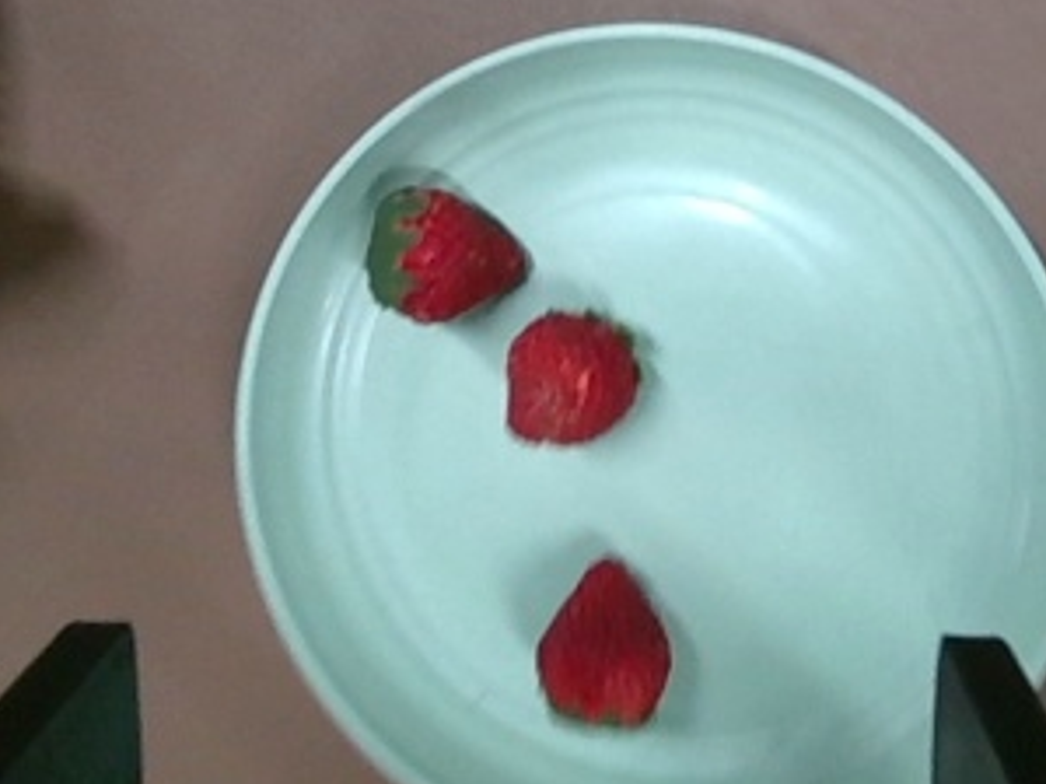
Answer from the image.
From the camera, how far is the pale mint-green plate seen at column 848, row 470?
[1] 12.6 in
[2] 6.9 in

1

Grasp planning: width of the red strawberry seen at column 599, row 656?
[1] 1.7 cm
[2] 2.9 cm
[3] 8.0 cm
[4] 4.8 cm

2

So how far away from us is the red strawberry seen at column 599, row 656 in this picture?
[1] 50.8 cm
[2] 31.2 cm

2

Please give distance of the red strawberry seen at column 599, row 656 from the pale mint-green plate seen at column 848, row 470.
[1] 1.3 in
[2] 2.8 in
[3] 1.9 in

2

